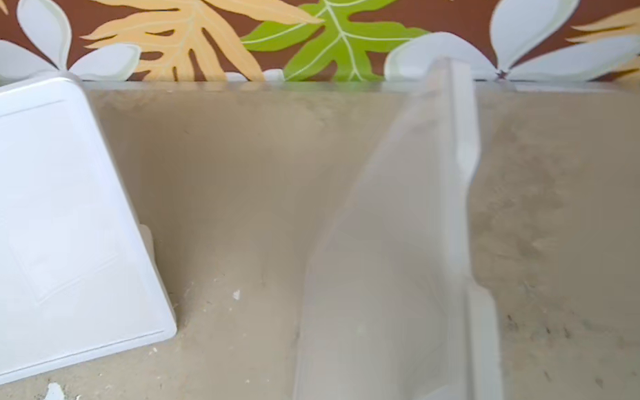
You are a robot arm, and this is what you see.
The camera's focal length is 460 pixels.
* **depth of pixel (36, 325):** 30.5 centimeters
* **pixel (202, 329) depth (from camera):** 36.9 centimeters
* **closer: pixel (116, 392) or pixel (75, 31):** Pixel (116, 392)
